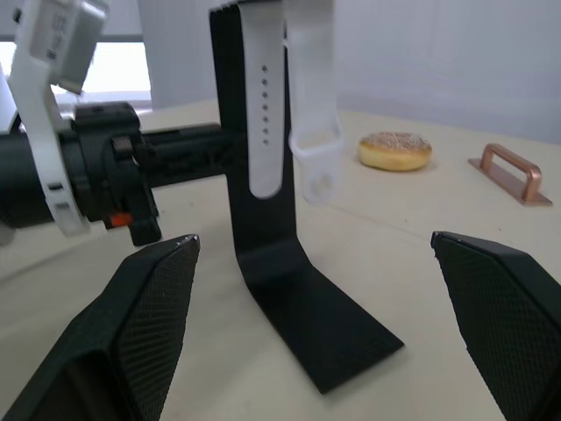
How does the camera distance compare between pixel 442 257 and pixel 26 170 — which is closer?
pixel 442 257

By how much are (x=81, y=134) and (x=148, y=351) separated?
12.4 centimetres

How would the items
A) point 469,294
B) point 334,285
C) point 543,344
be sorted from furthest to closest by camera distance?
point 334,285
point 469,294
point 543,344

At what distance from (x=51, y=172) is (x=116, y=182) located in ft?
0.08

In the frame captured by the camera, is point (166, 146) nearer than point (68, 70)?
No

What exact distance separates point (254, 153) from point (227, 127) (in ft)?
0.07

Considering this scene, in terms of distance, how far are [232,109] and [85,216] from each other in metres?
0.09

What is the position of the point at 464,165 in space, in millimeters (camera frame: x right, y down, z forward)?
(245, -57, 455)

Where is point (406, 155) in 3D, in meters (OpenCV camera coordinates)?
(0.154, -0.064, 0.419)

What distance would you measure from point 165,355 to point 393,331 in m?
0.17

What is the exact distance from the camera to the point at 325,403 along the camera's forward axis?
0.17 metres

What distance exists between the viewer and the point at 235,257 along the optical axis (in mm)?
271

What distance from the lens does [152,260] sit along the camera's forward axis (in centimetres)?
7.3

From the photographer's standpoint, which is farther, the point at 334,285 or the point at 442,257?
the point at 334,285

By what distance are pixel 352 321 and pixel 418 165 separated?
281 mm

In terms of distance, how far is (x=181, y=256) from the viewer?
0.277 feet

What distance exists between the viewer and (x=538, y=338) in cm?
6.2

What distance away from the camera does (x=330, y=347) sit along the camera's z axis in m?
0.19

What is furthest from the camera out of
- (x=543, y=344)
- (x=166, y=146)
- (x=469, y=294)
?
(x=166, y=146)

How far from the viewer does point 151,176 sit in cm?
17.5

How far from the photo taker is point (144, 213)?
0.16 m

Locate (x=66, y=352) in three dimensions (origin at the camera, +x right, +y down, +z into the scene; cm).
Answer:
(-3.4, 2.3, 5.4)

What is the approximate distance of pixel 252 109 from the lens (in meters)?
0.18
